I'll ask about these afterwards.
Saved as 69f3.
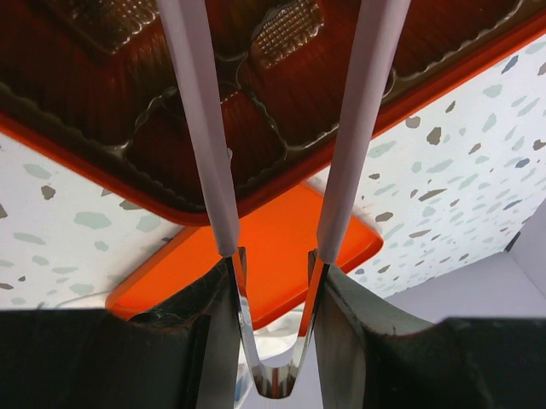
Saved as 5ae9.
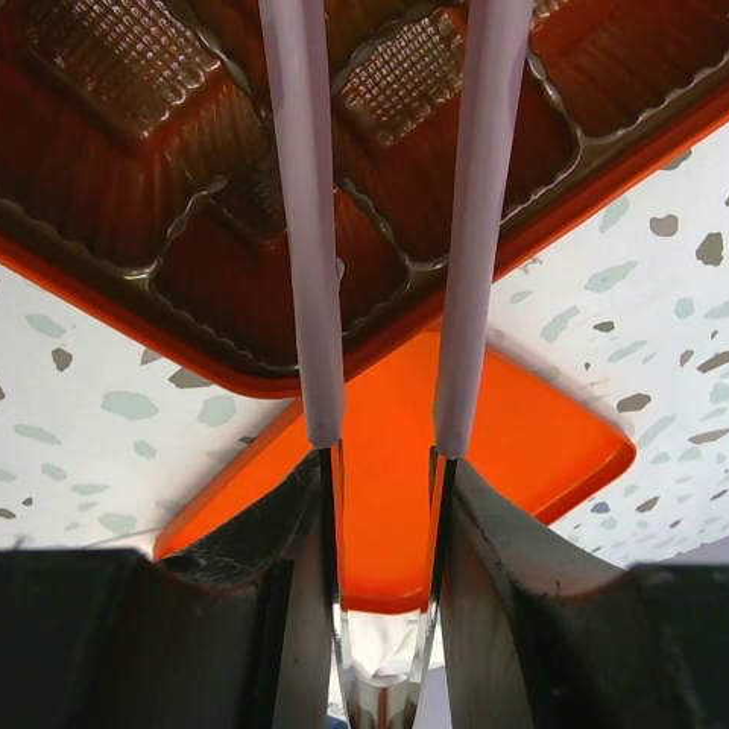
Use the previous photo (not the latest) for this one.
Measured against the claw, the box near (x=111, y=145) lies left.
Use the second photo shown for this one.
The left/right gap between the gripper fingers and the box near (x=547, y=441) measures 3.1 inches to the right.
